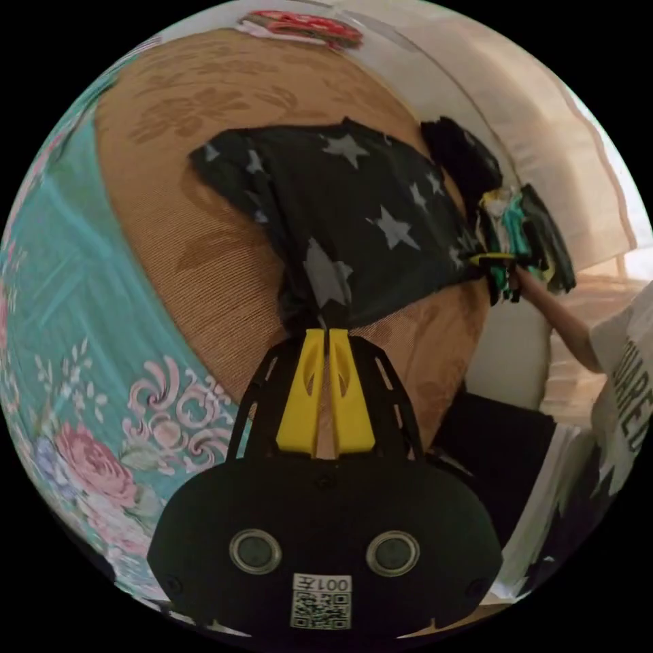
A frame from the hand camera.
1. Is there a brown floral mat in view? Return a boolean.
True
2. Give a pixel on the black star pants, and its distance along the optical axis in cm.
(x=354, y=204), 21.1 cm
